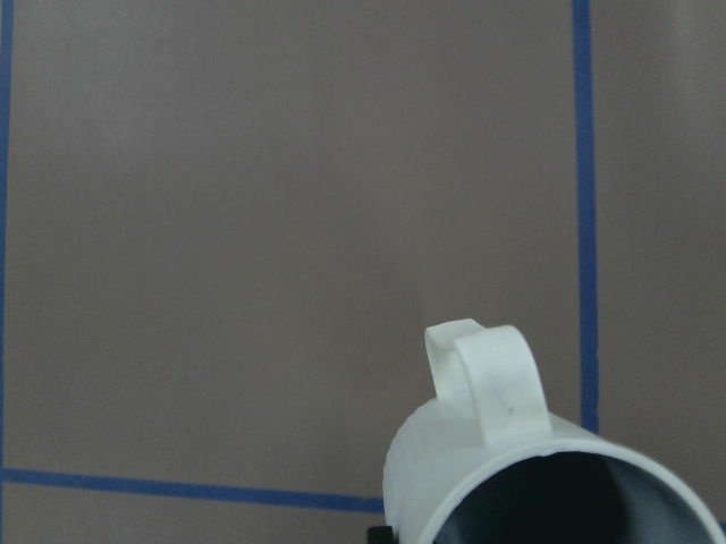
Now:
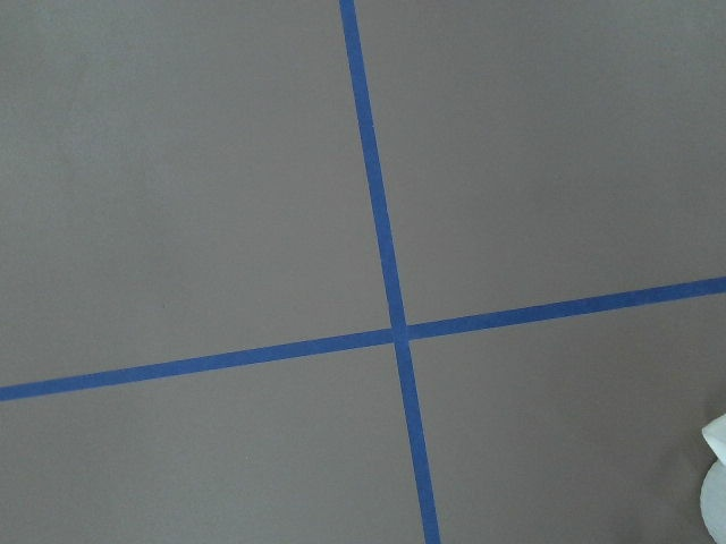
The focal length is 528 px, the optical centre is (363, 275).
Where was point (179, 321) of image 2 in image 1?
out of view
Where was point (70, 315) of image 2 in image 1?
out of view
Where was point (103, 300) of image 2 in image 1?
out of view
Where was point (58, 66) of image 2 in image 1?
out of view
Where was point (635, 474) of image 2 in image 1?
out of view
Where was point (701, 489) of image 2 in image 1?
out of view
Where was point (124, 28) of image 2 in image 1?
out of view
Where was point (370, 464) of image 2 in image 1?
out of view
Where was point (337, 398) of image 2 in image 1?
out of view
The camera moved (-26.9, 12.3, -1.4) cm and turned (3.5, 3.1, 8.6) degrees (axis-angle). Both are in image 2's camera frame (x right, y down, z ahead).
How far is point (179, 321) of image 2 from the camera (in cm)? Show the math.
Same point in image 1: out of view, so can't triangulate
Depth ≈ 36.4 cm
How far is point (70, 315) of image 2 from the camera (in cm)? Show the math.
Same point in image 1: out of view, so can't triangulate
Depth ≈ 37.1 cm
